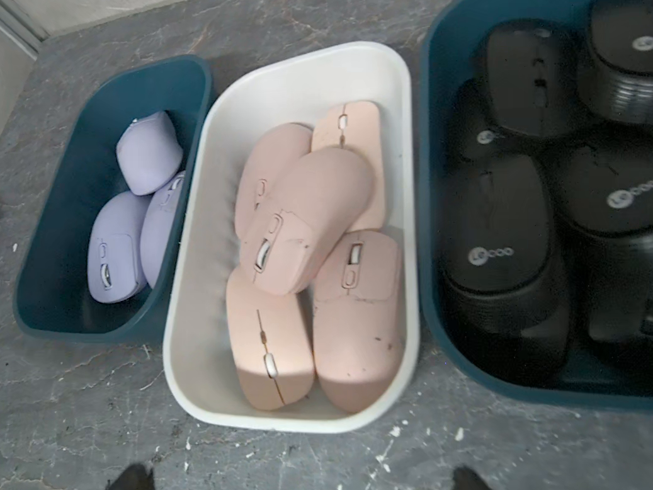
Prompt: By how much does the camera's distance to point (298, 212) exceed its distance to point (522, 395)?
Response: roughly 8.1 cm

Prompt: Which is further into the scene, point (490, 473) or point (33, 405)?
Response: point (33, 405)

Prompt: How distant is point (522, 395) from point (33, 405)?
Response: roughly 40.8 cm

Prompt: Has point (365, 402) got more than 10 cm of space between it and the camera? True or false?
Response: true

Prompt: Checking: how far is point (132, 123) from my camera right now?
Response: roughly 39.9 cm

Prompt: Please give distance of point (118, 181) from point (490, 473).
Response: roughly 40.5 cm

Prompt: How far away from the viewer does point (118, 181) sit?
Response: roughly 43.1 cm

